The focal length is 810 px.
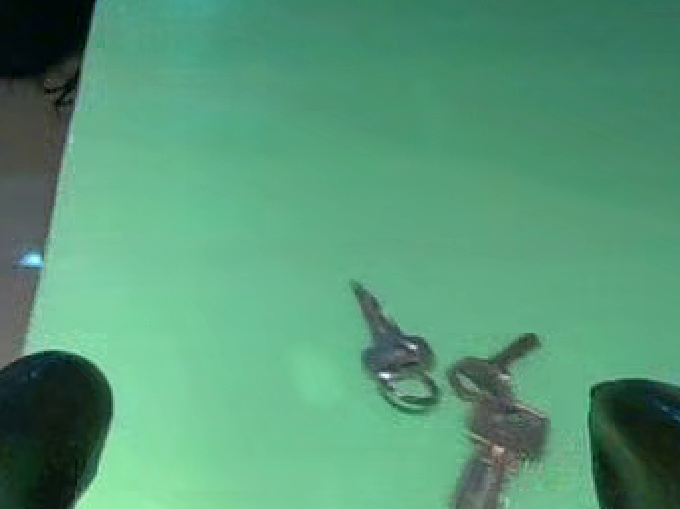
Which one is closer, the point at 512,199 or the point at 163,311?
the point at 163,311

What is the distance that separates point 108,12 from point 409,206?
26.1 centimetres

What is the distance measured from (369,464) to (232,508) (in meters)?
0.052

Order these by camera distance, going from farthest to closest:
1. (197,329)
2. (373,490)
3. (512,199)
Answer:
(512,199)
(197,329)
(373,490)

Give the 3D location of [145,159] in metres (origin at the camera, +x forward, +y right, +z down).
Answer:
(0.422, -0.102, -0.049)

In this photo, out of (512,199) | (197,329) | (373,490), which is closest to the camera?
(373,490)

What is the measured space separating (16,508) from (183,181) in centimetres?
34.6

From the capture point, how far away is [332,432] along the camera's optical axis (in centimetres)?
29.9

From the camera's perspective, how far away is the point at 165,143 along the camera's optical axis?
1.423 feet

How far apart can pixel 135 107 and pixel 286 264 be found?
15.2 centimetres

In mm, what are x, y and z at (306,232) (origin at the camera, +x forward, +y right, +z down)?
(387, -17, -10)

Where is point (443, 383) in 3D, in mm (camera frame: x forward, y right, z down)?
(320, 40, 51)

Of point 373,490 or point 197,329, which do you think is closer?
point 373,490

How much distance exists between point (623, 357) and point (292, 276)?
0.471 ft

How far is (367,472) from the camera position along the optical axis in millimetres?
287

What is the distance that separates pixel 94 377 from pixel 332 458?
20.4 cm

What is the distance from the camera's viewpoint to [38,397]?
84 millimetres

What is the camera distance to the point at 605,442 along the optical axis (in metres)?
0.100

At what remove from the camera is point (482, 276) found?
372mm

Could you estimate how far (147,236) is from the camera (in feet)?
1.240

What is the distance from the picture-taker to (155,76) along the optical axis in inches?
18.90

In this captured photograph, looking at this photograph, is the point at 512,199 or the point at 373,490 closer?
the point at 373,490

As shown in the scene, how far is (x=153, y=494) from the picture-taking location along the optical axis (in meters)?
0.276
